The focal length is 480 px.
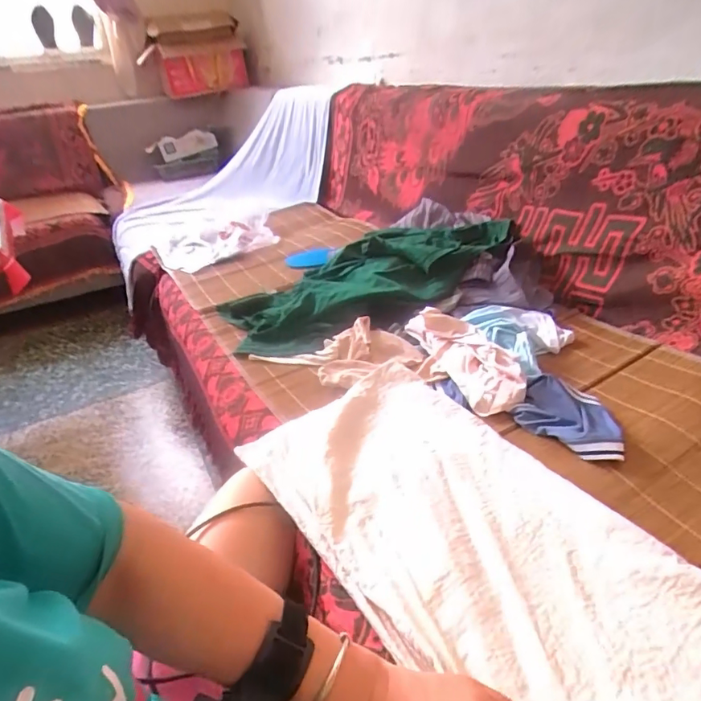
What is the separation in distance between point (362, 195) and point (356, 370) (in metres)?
0.856

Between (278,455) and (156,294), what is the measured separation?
0.878m

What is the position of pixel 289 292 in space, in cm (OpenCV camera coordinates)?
(-13.5, -13.0, 107.7)

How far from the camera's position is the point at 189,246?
1.366 metres

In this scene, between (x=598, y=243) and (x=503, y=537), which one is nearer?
(x=503, y=537)

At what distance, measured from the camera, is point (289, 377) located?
0.838m

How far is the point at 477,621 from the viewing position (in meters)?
0.439

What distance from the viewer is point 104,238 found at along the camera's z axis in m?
1.939

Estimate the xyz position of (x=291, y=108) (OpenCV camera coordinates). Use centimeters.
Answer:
(-19.4, -79.3, 158.6)

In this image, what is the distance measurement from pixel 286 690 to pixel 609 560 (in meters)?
0.335

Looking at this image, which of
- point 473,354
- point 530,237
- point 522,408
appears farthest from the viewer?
point 530,237

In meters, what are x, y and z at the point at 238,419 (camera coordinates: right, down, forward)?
(-0.179, 0.110, 0.771)

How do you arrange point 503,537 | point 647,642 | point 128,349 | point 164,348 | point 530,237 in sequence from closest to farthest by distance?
point 647,642, point 503,537, point 530,237, point 164,348, point 128,349

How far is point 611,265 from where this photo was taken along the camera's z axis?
0.838 meters

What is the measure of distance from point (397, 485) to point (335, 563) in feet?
0.400

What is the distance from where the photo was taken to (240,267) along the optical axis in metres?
1.266

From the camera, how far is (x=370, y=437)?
2.199 feet

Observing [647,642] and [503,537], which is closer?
[647,642]

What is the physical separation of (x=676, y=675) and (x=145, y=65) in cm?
286.3

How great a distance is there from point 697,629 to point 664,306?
51.5cm

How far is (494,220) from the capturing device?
104.3 cm

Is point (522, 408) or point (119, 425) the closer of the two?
point (522, 408)

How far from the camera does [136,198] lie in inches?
85.81
